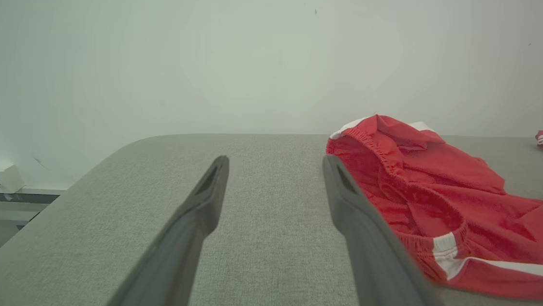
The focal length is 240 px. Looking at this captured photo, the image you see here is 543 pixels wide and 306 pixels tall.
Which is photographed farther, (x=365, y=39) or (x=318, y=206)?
(x=365, y=39)

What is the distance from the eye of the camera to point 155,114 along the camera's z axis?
2.186 feet

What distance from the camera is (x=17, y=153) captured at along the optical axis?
722 millimetres

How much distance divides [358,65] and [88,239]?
64.6 centimetres

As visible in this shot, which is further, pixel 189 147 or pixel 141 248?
pixel 189 147

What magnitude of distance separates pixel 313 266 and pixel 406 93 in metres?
0.593

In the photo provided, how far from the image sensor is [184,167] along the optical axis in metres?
0.379

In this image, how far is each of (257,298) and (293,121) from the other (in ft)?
1.730

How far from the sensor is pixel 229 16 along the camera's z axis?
566 mm

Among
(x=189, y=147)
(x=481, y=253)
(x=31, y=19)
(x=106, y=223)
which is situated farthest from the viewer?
(x=31, y=19)

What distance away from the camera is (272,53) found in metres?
0.599

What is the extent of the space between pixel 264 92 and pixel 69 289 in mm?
550

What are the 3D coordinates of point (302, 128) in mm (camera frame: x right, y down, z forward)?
(91, -72, 682)

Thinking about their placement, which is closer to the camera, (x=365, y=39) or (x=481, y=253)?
(x=481, y=253)

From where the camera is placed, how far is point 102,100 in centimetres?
65.0

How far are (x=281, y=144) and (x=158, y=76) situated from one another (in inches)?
16.26

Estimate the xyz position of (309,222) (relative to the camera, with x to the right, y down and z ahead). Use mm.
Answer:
(44, 80, 267)

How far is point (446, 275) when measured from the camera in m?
0.195

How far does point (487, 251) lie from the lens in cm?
21.2

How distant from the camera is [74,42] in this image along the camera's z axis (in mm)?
586

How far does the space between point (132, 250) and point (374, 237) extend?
0.839 feet

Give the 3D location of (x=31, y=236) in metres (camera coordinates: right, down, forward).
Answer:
(-0.290, 0.100, 0.266)

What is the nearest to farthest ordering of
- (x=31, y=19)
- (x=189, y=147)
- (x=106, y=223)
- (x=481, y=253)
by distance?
(x=481, y=253)
(x=106, y=223)
(x=189, y=147)
(x=31, y=19)
